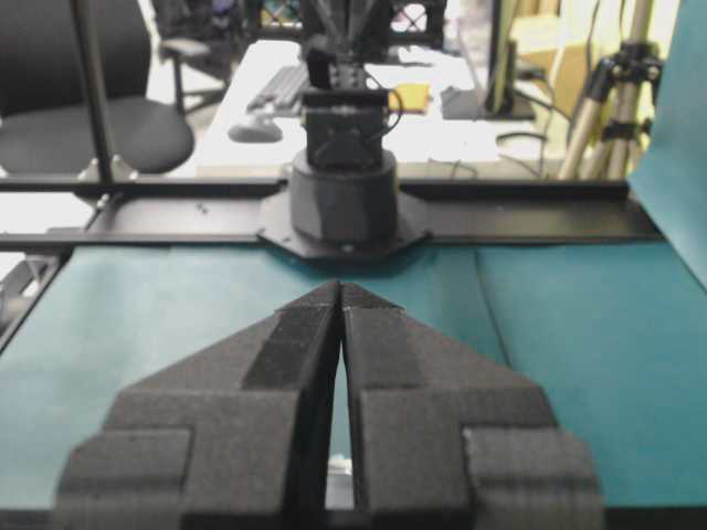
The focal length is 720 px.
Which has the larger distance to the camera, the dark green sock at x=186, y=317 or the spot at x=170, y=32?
No dark green sock in view, so I can't say.
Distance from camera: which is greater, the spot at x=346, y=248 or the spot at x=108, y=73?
the spot at x=108, y=73
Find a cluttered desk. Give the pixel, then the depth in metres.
x=365, y=105, 0.7 metres
